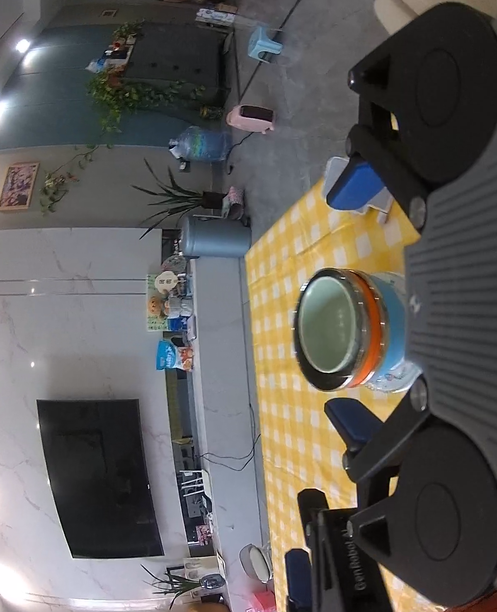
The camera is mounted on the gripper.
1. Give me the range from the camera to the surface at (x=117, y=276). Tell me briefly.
The camera is 6.2 ft from the surface at (x=117, y=276).
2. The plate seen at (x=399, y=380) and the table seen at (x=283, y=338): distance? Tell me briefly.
Somewhere around 1.0 ft.
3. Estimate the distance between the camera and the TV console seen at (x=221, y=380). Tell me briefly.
It's roughly 5.8 ft from the lens.
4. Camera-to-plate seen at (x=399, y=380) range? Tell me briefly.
1.0 ft or so.
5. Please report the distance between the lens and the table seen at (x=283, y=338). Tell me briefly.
Close to 2.0 ft.
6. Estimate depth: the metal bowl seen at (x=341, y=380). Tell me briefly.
Somewhere near 0.9 ft.
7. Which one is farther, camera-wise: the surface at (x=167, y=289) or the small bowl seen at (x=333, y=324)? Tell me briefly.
The surface at (x=167, y=289) is further.
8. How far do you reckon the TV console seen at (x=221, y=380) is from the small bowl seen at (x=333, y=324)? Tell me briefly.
roughly 5.0 ft
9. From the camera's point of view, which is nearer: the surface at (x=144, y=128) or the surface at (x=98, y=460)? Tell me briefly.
I'd say the surface at (x=98, y=460).
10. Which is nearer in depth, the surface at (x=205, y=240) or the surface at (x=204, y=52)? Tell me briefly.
Looks like the surface at (x=205, y=240).
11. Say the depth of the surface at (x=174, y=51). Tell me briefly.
I'd estimate 6.6 ft.
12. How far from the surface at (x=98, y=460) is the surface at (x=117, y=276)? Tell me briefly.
Roughly 3.9 ft in a straight line.
